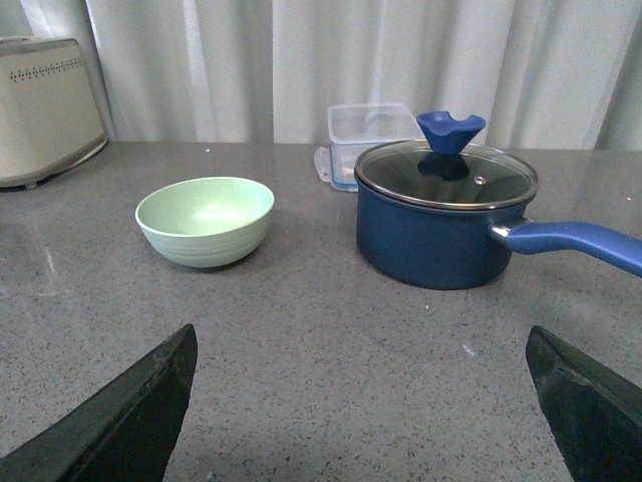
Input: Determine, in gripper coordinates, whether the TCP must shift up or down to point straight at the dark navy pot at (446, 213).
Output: Down.
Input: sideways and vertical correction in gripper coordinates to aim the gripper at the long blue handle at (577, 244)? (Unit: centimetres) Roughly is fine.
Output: Right: 16 cm / down: 6 cm.
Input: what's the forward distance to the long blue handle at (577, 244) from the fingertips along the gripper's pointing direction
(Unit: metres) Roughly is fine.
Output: 0.16 m.
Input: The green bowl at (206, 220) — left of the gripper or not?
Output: Yes.
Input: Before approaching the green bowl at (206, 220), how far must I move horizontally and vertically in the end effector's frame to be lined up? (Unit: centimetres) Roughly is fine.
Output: Left: 14 cm / down: 13 cm.
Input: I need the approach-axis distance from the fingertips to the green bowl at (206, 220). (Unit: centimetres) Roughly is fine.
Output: 33 cm.
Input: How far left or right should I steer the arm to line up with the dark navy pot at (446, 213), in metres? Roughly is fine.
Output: Right: 0.09 m.
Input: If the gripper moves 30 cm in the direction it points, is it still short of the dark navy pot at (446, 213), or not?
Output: No.
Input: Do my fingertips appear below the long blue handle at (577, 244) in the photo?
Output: Yes.
